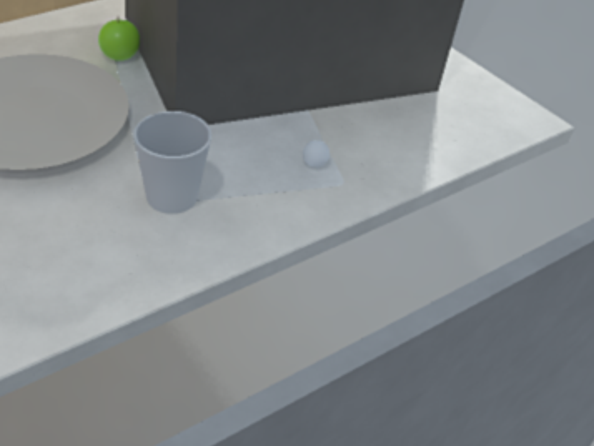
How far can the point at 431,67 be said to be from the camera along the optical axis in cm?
116.4

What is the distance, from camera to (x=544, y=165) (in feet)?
8.570

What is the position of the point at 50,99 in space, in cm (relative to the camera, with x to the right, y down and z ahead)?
(-33.9, -17.2, 107.7)

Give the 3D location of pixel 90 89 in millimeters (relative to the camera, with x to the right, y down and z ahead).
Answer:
(-287, -187, 1093)

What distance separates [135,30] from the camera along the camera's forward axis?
1150 mm

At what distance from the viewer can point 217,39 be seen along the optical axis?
992 millimetres

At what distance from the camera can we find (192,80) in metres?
1.020

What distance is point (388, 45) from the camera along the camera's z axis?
110.6cm

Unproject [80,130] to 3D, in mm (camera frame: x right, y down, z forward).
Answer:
(-285, -122, 1033)

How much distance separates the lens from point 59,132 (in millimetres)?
1026

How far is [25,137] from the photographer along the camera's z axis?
1.010 metres

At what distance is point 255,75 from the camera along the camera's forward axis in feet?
3.455
